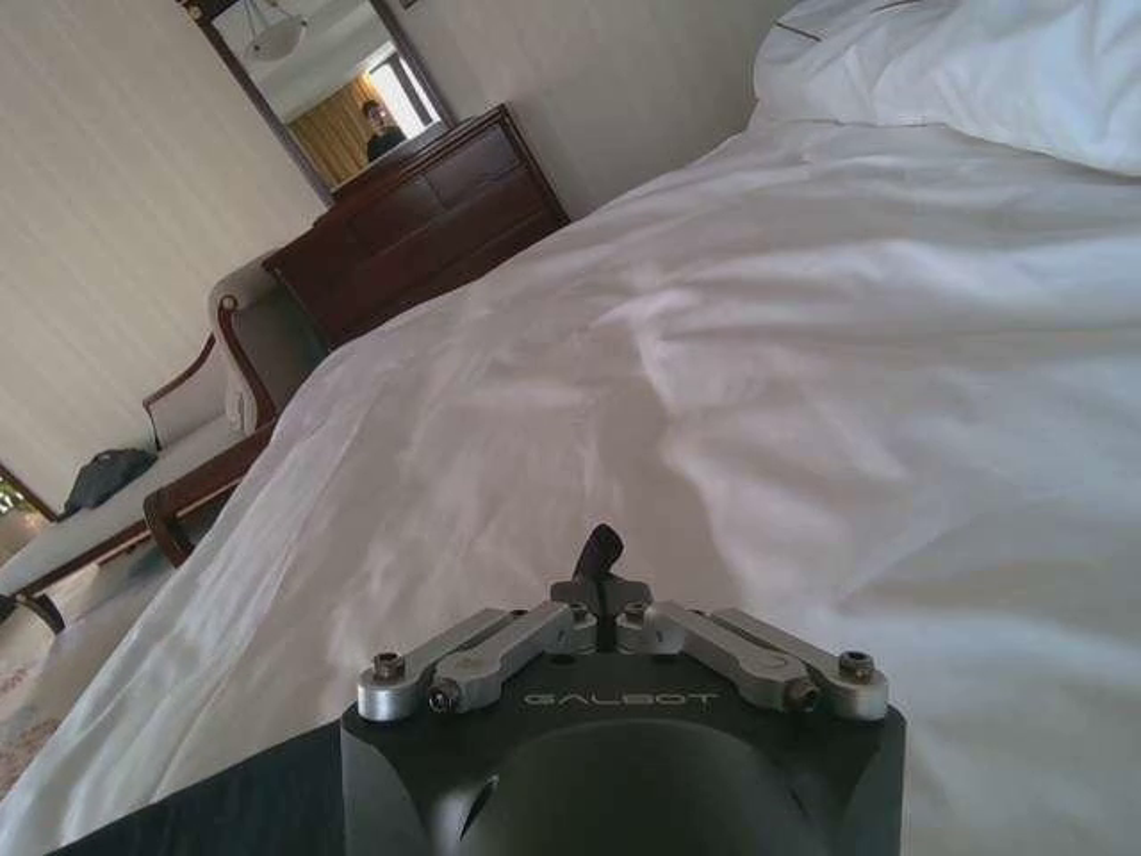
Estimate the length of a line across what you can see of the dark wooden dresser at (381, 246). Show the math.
Physical size ≈ 112.7 cm
Edges: (292, 293), (536, 166)
Size in the image = √((536 - 292)² + (293 - 166)²) = 275 px
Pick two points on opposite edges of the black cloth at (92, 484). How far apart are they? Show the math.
Physical size ≈ 47.3 cm
Edges: (64, 505), (140, 449)
Size in the image = √((140 - 64)² + (505 - 449)²) = 94 px
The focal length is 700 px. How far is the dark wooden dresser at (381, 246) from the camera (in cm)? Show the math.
Distance = focal length × physical size / size in the image = 700 × 112.7 / 275 = 286.9 cm
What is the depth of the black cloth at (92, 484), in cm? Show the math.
Distance = focal length × physical size / size in the image = 700 × 47.3 / 94 = 352.2 cm
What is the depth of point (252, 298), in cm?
271.3
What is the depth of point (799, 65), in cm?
97.4
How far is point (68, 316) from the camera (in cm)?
335.9
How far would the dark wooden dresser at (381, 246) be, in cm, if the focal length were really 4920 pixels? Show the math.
Distance = focal length × physical size / size in the image = 4920 × 112.7 / 275 = 2016.3 cm
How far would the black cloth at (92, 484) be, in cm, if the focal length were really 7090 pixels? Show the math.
Distance = focal length × physical size / size in the image = 7090 × 47.3 / 94 = 3567.6 cm
